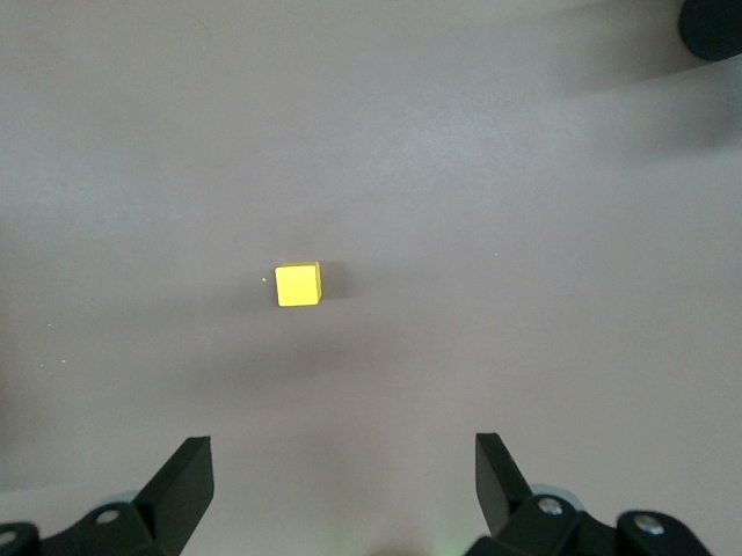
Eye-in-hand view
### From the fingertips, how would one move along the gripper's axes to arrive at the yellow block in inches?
3 inches left, 0 inches up and 15 inches forward to reach the yellow block.

